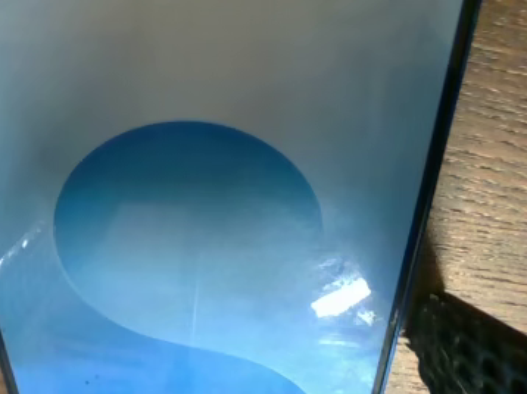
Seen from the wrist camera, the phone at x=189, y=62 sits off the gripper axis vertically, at 0.053 m up.
